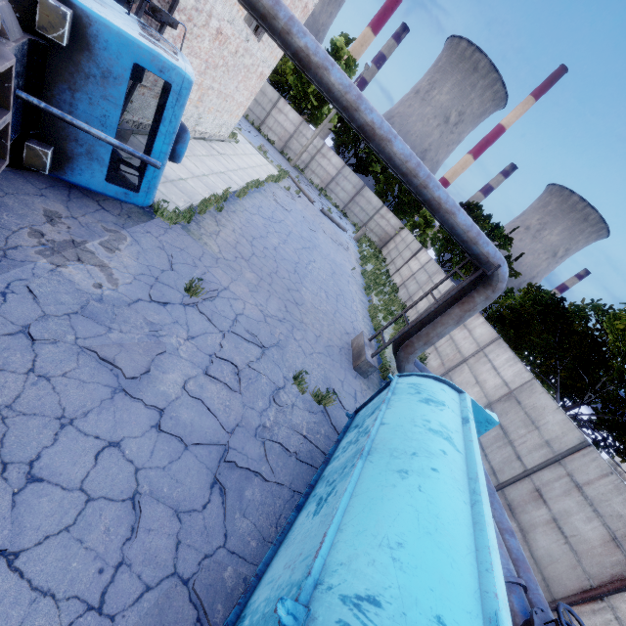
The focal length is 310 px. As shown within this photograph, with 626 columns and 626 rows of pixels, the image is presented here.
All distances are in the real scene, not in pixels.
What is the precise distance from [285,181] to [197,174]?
498 inches

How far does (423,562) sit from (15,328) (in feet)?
17.2

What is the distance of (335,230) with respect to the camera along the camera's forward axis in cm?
2453

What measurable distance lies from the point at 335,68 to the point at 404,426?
291 inches

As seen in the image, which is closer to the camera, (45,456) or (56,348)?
(45,456)

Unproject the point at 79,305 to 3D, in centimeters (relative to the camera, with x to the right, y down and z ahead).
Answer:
(-360, -11, 483)

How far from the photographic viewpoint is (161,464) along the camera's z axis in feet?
13.6

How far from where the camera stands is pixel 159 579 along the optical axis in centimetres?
336

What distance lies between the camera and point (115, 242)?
633 centimetres

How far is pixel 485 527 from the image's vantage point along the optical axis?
3.12 meters

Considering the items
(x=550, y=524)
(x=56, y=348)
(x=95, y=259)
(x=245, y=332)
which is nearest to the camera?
(x=56, y=348)

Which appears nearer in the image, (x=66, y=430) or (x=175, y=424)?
(x=66, y=430)

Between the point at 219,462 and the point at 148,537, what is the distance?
134 centimetres

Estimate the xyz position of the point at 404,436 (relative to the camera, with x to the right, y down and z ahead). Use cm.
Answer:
(124, 168, 425)

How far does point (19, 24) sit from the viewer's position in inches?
171

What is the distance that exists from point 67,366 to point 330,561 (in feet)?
13.0

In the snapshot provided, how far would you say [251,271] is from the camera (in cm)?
972

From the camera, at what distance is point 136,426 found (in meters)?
4.23

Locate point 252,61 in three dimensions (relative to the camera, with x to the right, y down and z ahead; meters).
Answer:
(-2.77, -11.59, 14.41)

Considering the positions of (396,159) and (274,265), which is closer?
(396,159)

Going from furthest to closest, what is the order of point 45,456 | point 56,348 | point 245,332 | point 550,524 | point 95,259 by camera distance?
1. point 550,524
2. point 245,332
3. point 95,259
4. point 56,348
5. point 45,456

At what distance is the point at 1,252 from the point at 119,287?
1.56m

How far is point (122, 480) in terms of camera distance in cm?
371
